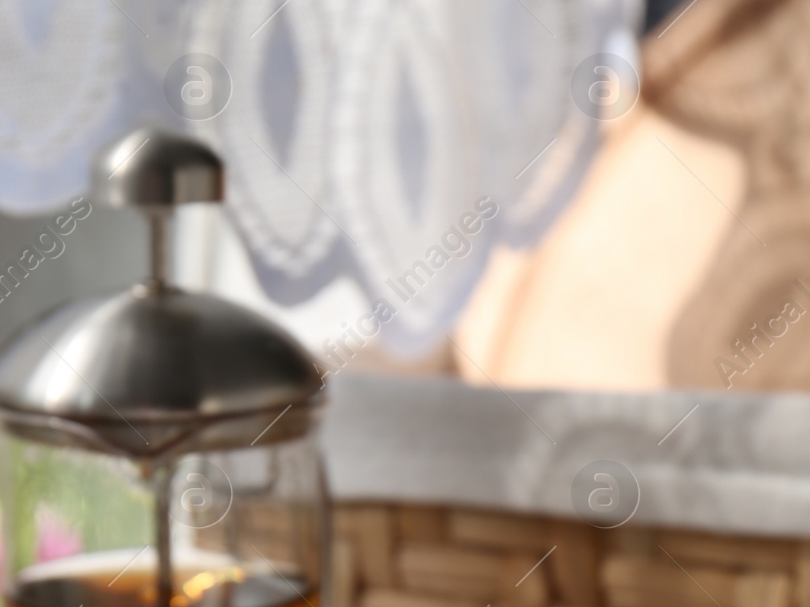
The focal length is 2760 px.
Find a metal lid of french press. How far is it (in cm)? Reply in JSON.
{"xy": [155, 338], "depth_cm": 59.8}
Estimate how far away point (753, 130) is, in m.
0.705
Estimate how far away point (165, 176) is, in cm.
59.9
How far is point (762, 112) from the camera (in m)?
0.704
